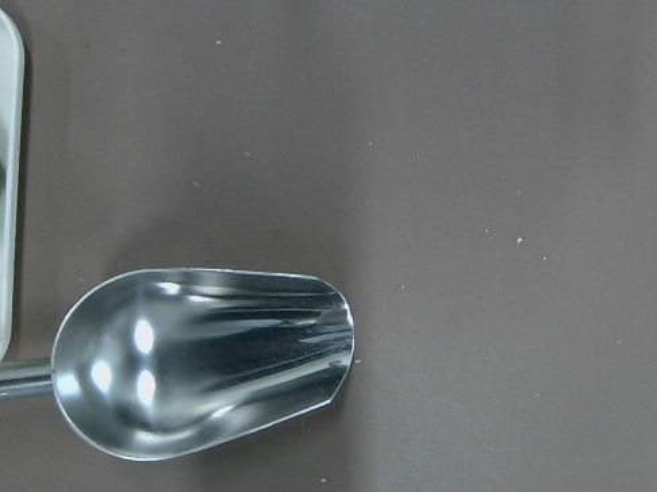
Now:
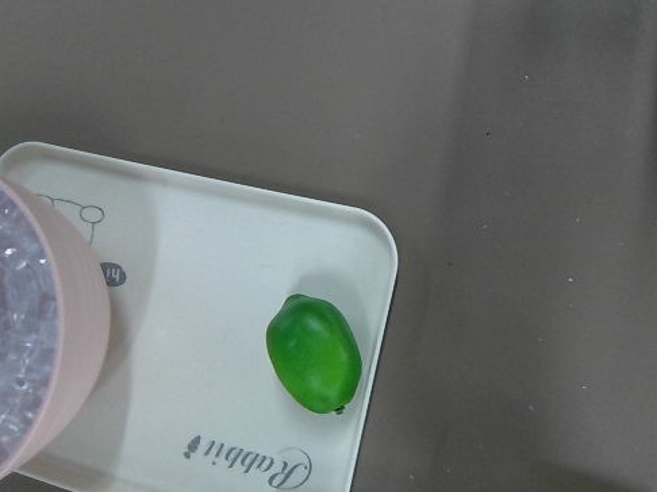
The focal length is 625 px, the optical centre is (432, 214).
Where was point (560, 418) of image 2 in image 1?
[227, 189]
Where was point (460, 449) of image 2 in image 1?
[128, 240]
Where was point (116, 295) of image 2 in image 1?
out of view
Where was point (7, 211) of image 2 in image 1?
out of view
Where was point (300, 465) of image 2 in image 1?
out of view
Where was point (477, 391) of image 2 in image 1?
[137, 176]
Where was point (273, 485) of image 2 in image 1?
out of view
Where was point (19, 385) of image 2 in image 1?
out of view
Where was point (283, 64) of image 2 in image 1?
out of view
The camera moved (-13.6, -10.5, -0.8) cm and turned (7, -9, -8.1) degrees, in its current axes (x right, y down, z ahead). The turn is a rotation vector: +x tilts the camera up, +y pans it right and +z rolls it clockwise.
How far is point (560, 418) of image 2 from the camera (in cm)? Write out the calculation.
Same point in image 1: (227, 189)
Lens distortion: small
Without the rotation = (227, 189) rotated by (-7, 9, 8.1) degrees = (331, 244)
Disparity in x = 331 − 560 = -229 px
Pixels from centre = 331 − 432 = -101 px
Depth = (focal length × move right − pixels from centre × move ahead) ÷ disparity = (625 × (-13.6) − (-101) × (-0.8)) ÷ (-229) = (-8500 − 80.8) ÷ (-229) = -8580.8 ÷ (-229) = 37.5 cm
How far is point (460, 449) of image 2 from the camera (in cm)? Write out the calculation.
Same point in image 1: (128, 240)
Lens distortion: small
Without the rotation = (128, 240) rotated by (-7, 9, 8.1) degrees = (234, 279)
Disparity in x = 234 − 460 = -226 px
Pixels from centre = 234 − 432 = -198 px
Depth = (focal length × move right − pixels from centre × move ahead) ÷ disparity = (625 × (-13.6) − (-198) × (-0.8)) ÷ (-226) = (-8500 − 158.4) ÷ (-226) = -8658.4 ÷ (-226) = 38.3 cm
